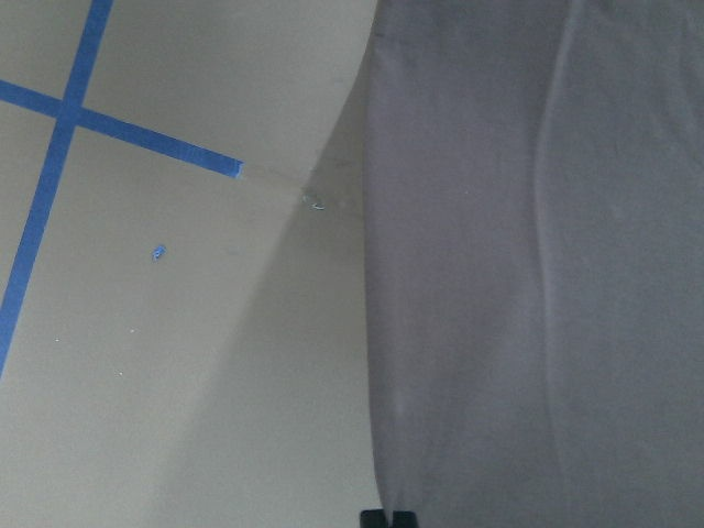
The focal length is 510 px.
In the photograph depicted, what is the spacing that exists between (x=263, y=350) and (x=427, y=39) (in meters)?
0.20

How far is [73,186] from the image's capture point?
0.27 metres

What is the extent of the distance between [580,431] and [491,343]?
0.07 m

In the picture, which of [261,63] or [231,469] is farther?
[231,469]

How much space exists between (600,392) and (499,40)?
20.3cm

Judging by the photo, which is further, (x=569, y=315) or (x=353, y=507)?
(x=353, y=507)

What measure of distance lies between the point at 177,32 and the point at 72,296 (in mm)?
154

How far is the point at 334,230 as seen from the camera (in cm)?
28.9

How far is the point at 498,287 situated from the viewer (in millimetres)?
281

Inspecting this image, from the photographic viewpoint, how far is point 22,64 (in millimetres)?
266

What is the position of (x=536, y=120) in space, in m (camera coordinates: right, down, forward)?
(0.102, -0.081, 0.284)

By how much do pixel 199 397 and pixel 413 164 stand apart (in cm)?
17.8

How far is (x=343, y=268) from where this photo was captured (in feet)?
0.95

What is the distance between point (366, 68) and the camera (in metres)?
0.28

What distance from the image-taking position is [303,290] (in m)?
0.29

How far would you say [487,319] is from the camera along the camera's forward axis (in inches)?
11.01

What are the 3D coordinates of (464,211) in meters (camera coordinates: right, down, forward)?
(0.061, -0.030, 0.280)

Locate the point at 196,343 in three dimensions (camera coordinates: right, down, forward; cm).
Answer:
(-8.8, 4.3, 28.9)

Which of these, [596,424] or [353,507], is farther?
[353,507]

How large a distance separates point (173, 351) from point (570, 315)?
0.732 feet

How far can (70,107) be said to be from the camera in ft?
0.89
